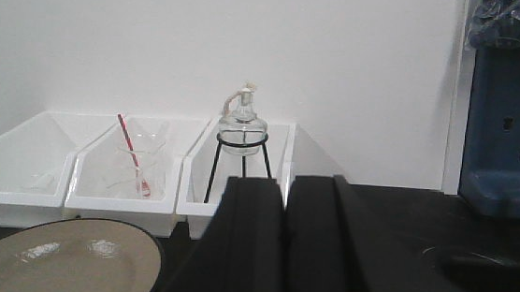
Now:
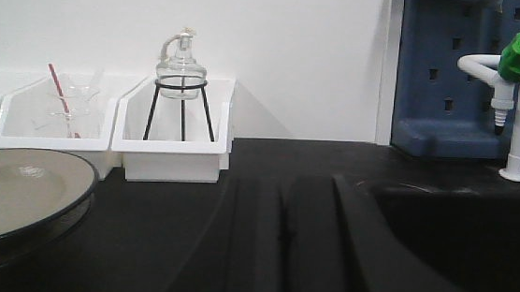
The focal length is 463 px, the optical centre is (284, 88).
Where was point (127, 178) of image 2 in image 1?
[191, 236]
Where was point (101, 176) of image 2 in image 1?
[167, 234]
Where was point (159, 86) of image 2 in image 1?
[221, 143]
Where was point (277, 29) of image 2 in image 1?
[339, 74]
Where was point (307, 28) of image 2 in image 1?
[370, 73]
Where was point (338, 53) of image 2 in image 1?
[402, 99]
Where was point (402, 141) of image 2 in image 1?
[472, 195]
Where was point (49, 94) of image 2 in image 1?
[119, 146]
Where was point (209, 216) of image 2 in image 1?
out of view
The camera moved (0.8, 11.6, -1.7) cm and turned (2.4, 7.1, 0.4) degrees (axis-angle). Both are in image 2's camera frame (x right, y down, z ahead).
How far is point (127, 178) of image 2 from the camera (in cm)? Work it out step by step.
Same point in image 1: (191, 236)
Lens distortion: small
Without the rotation = (191, 236) rotated by (-2.4, -7.1, -0.4) degrees = (129, 264)
Disparity in y = 264 - 178 = 86 px
Pixels from centre = 264 - 88 = 176 px
Depth = (focal length * move down - pixels from centre * move ahead) / disparity = (463 * 11.6 - 176 * (-1.7)) / 86 = (5370.8 - (-299.2)) / 86 = 5670 / 86 = 65.9 cm
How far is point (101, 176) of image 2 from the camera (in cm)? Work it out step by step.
Same point in image 1: (167, 234)
Lens distortion: small
Without the rotation = (167, 234) rotated by (-2.4, -7.1, -0.4) degrees = (103, 263)
Disparity in y = 263 - 176 = 87 px
Pixels from centre = 263 - 88 = 175 px
Depth = (focal length * move down - pixels from centre * move ahead) / disparity = (463 * 11.6 - 175 * (-1.7)) / 87 = (5370.8 - (-297.5)) / 87 = 5668.3 / 87 = 65.2 cm
